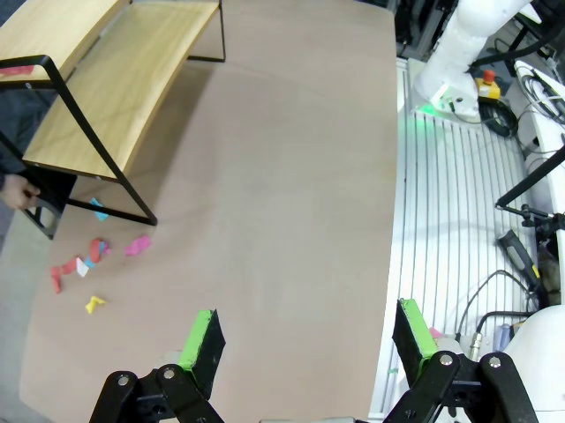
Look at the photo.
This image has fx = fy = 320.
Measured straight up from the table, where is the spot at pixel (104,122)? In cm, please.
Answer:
16.2
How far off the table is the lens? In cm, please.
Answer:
49.0
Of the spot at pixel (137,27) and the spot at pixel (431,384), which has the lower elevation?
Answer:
spot at pixel (137,27)
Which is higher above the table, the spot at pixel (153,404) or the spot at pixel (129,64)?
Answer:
spot at pixel (153,404)
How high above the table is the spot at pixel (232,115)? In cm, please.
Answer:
0.0
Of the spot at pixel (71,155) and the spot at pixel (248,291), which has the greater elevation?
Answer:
spot at pixel (71,155)
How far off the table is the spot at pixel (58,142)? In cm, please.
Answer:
16.2
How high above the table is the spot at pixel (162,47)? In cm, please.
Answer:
16.3
